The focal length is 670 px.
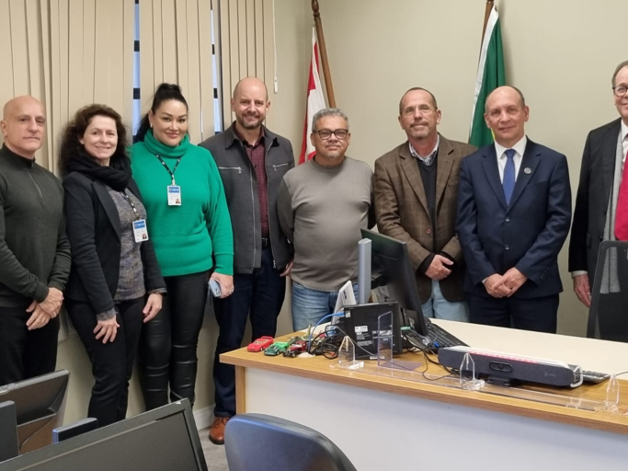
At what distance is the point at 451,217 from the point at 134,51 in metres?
1.85

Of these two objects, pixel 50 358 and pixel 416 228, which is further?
pixel 416 228

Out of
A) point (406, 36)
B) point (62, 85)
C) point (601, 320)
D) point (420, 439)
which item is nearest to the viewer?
point (420, 439)

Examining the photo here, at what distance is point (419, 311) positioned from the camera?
2.27m

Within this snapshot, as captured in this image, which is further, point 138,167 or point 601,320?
point 138,167

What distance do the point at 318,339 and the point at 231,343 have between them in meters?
1.40

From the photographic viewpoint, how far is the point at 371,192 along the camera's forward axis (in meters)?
3.57

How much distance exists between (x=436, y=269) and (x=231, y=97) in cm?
169

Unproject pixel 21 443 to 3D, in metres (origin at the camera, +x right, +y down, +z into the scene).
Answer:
(-0.62, 0.44, 1.42)

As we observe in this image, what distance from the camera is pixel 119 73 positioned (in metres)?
3.37

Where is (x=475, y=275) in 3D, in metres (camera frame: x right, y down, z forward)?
(0.77, 0.19, 3.15)

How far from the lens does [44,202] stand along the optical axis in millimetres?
2750

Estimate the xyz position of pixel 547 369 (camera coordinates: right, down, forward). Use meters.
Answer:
(0.65, 0.37, 1.85)

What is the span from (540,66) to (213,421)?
2.82 m

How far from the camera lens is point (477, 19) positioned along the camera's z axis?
4121mm

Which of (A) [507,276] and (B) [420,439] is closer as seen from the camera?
(B) [420,439]

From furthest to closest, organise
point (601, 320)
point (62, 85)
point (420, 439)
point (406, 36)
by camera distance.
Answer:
1. point (406, 36)
2. point (62, 85)
3. point (601, 320)
4. point (420, 439)

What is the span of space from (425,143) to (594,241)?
96cm

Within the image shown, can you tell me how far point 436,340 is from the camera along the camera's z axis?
2350 mm

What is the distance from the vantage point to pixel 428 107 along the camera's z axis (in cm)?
343

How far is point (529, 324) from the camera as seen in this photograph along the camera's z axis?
10.3 feet

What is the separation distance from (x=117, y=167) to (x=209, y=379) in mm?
1463

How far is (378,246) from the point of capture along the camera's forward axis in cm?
249
